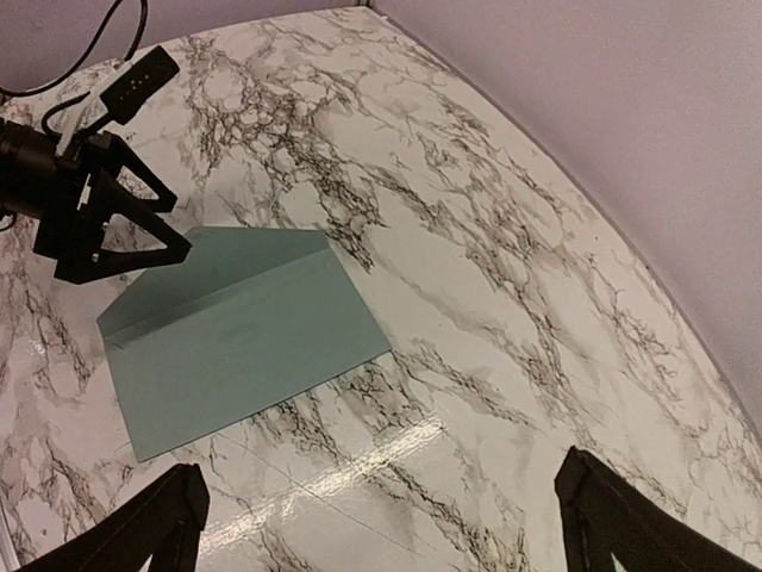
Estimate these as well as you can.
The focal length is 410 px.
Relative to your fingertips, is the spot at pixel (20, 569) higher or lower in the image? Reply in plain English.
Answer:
In the image, the spot at pixel (20, 569) appears lower than the fingertips.
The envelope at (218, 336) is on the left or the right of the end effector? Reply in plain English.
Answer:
For the envelope at (218, 336), it's left.
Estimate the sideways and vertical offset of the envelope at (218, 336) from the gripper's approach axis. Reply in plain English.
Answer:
Shift 123 millimeters to the left and 88 millimeters down.
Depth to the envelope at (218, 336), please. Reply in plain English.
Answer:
That's 314 millimeters.
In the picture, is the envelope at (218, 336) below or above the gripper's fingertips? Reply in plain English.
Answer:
The envelope at (218, 336) appears above the gripper's fingertips in the picture.
